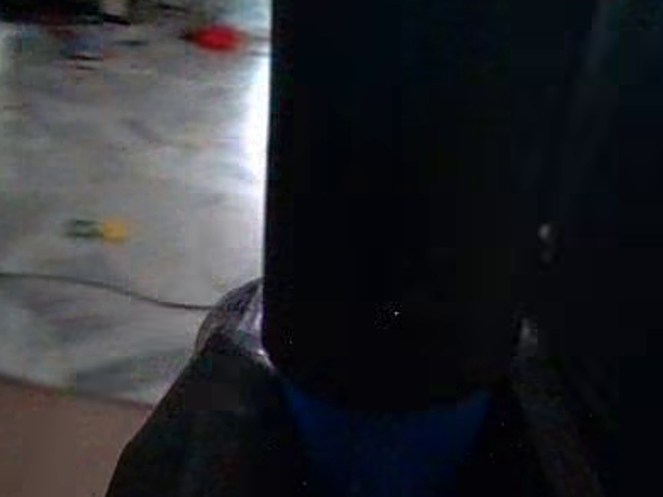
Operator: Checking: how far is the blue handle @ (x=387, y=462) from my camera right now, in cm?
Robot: Approx. 6.5 cm.
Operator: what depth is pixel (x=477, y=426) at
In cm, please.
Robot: Approx. 6.7 cm.
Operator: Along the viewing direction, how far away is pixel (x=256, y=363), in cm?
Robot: Approx. 6.9 cm.
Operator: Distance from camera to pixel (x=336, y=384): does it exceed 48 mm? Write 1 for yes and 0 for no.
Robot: 1
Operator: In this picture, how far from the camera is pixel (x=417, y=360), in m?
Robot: Approx. 0.061 m.
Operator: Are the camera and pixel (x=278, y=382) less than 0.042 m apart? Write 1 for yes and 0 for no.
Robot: 0
